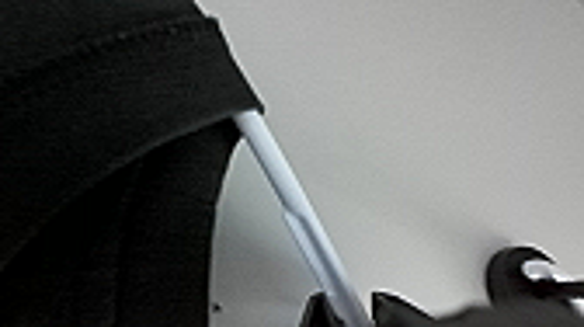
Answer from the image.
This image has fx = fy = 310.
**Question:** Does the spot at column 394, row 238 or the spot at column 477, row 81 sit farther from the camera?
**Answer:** spot at column 477, row 81

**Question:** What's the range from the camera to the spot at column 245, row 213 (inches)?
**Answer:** 6.6

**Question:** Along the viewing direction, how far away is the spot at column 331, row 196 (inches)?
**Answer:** 7.0

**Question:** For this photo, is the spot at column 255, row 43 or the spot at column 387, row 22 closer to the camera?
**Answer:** spot at column 255, row 43

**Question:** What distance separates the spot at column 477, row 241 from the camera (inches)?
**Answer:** 7.7

